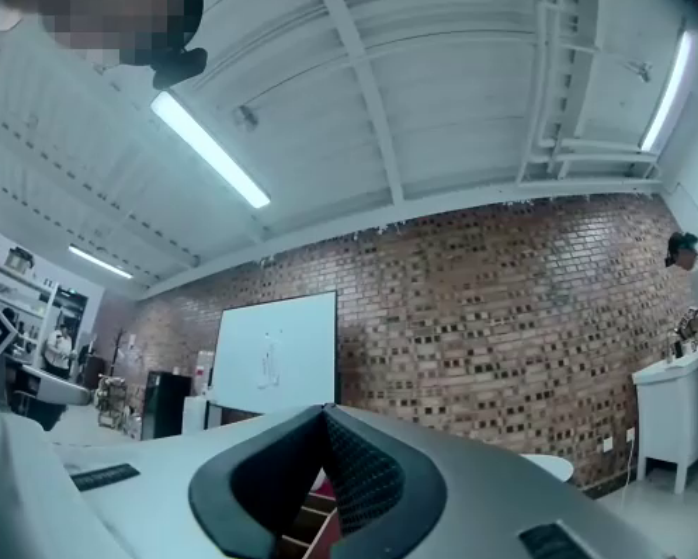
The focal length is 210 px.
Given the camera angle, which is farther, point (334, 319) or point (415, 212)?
point (415, 212)

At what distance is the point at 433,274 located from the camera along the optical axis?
1.800m

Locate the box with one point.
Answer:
(302, 530)

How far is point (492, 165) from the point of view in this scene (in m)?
2.049

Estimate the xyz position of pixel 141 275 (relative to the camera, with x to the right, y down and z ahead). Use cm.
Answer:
(-468.3, -17.8, 350.9)

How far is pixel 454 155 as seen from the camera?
1987mm

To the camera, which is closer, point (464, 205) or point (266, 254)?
point (464, 205)

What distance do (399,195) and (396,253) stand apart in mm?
710

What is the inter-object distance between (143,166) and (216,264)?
67.94 inches

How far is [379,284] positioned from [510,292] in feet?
3.621

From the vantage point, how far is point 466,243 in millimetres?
1833

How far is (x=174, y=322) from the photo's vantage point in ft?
9.023

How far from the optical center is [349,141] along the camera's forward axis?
1.852 metres

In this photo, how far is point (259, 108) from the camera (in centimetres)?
146.5

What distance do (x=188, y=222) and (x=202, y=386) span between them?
7.583 feet

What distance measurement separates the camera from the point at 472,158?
1.995 m

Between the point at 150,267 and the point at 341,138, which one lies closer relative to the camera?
the point at 341,138

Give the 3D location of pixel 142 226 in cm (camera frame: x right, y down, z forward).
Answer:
(-317.1, -90.5, 238.7)
